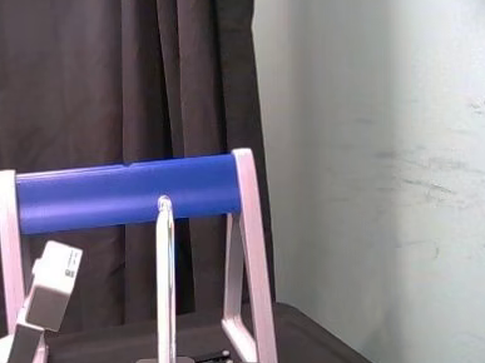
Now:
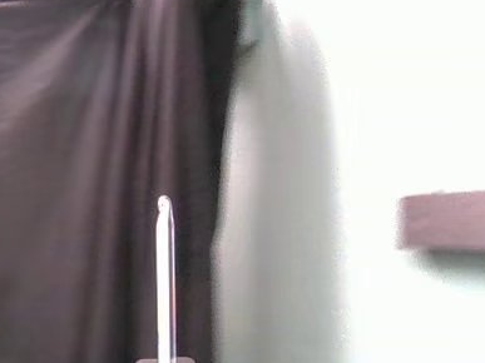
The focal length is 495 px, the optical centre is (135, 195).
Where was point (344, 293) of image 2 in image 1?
[406, 51]
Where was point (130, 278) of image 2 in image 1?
[160, 81]
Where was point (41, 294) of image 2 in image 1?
[68, 119]
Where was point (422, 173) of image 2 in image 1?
out of view
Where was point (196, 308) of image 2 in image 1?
[236, 93]
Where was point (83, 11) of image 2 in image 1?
out of view
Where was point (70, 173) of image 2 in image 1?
out of view
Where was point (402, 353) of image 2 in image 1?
[482, 97]
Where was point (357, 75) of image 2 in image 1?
out of view
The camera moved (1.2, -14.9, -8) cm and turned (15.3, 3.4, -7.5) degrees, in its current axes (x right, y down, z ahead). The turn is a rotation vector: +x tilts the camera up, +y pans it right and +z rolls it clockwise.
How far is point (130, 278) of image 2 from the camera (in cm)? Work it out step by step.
In image 1: (160, 81)
Lens distortion: small
Corrected for the turn = (160, 81) rotated by (-15.3, -3.4, 7.5) degrees = (136, 217)
Parallax in y = 217 - 278 = -61 px
Pixels from centre = 217 - 195 = 22 px
Depth = (focal length * move down - pixels from centre * move ahead) / parallax = (495 * (-14.9) - 22 * (-8)) / (-61) = (-7375.5 - (-176)) / (-61) = -7199.5 / (-61) = 118.0 cm
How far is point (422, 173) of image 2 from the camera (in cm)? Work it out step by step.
In image 1: out of view, so can't triangulate
Depth by eye ≈ 79.9 cm
